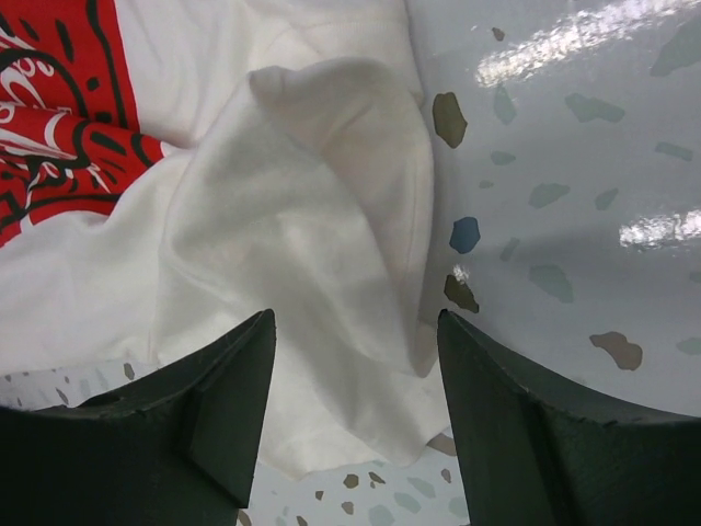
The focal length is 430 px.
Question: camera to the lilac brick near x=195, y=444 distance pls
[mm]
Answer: I don't see the lilac brick anywhere in the frame.

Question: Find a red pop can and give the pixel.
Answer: This image doesn't seem to have a red pop can in it.

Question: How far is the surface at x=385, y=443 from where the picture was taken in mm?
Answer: 212 millimetres.

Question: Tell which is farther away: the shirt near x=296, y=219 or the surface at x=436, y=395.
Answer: The surface at x=436, y=395.

